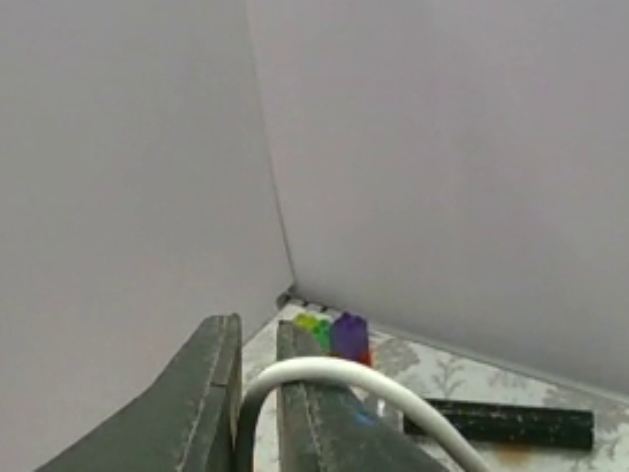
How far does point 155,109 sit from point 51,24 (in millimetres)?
162

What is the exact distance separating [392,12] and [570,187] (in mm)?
250

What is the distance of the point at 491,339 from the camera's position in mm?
1071

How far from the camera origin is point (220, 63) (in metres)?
1.01

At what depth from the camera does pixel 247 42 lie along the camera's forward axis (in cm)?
104.2

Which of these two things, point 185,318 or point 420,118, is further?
point 185,318

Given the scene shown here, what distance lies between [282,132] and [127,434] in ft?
3.32

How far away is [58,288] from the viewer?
2.903 ft

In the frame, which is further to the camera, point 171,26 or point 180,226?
point 180,226

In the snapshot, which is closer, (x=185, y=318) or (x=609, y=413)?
(x=609, y=413)

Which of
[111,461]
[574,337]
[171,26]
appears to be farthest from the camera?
[574,337]

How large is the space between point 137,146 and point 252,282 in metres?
0.28

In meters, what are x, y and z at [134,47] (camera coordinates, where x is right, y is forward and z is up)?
(-0.182, 0.902, 0.191)

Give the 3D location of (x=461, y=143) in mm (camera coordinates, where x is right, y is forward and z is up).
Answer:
(154, 958, 97)

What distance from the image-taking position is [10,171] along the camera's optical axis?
80.9cm

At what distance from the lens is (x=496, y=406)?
0.92 meters

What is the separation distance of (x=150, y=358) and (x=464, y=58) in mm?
471

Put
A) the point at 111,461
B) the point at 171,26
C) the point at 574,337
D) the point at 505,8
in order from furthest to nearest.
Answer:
the point at 574,337
the point at 171,26
the point at 505,8
the point at 111,461

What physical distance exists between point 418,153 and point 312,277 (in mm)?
273

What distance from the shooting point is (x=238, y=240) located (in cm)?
110.8

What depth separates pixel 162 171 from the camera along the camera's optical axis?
974mm

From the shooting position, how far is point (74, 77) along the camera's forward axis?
2.784 ft

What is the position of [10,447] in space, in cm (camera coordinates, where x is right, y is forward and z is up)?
(-29.8, 87.0, -20.8)
